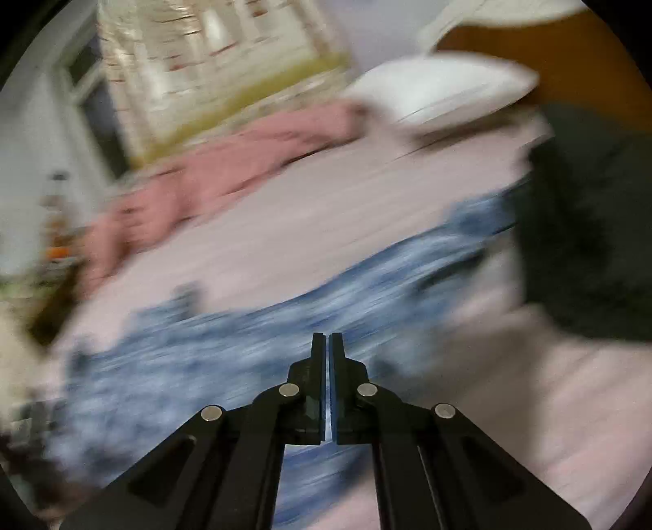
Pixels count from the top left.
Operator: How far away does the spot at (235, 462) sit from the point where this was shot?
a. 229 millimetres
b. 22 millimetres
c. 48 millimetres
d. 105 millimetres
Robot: c. 48 millimetres
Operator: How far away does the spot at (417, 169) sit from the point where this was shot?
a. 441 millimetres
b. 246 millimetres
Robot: a. 441 millimetres
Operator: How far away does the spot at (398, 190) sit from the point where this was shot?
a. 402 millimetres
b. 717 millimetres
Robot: a. 402 millimetres
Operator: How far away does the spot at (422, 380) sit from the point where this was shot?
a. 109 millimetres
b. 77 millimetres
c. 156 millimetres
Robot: c. 156 millimetres
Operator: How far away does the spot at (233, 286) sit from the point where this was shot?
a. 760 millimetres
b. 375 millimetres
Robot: b. 375 millimetres
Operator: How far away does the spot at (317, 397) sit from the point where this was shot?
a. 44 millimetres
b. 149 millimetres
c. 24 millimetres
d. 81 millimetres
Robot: d. 81 millimetres
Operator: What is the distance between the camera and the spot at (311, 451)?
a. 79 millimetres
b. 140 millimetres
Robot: b. 140 millimetres
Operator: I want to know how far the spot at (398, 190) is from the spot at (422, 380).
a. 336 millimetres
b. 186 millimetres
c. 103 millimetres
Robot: a. 336 millimetres
